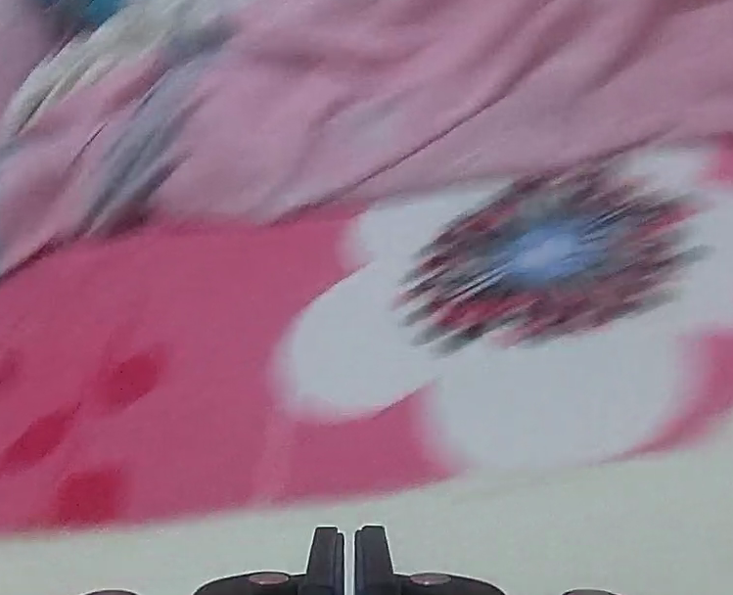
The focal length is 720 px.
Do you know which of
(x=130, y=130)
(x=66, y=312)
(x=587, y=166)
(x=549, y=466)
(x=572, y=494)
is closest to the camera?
(x=572, y=494)

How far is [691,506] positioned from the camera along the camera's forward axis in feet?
0.506

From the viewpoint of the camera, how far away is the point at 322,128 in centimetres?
44.7

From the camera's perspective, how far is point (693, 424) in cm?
20.9

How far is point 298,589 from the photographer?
3.81 inches

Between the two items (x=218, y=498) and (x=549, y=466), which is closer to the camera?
(x=549, y=466)

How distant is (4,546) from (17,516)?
2.15 inches

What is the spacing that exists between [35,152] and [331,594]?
650mm

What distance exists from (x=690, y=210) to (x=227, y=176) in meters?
0.296

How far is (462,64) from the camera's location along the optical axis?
1.338ft

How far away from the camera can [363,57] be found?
47.2 centimetres

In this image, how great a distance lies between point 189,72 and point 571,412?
427mm

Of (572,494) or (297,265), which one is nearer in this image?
(572,494)

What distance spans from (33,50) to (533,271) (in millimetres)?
874

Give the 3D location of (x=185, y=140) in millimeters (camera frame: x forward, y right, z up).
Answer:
(507, -128, 114)

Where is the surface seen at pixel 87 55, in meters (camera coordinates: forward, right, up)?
(0.743, -0.306, 0.275)

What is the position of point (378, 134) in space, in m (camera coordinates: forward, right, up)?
(0.424, 0.007, 0.096)

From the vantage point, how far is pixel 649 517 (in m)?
0.158

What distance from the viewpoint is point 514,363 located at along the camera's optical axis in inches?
10.64

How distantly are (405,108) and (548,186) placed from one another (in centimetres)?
10.8

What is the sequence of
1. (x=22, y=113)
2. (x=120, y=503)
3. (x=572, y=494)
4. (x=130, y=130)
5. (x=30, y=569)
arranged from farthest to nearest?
(x=22, y=113)
(x=130, y=130)
(x=120, y=503)
(x=30, y=569)
(x=572, y=494)

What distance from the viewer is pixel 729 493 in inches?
5.96
